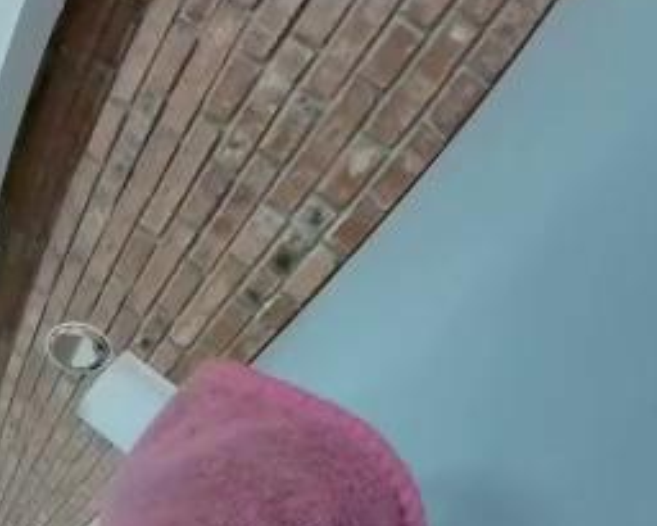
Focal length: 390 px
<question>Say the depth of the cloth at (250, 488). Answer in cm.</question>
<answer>It's roughly 7.6cm from the lens.</answer>
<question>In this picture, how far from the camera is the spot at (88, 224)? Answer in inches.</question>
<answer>Approximately 27.3in.</answer>
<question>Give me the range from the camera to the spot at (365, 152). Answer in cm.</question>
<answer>Roughly 65.8cm.</answer>
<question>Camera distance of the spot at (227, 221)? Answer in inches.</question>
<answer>Looks like 27.2in.</answer>
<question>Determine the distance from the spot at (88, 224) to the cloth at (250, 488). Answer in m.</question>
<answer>I get 0.781m.</answer>
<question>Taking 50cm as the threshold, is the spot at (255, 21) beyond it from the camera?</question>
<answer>yes</answer>
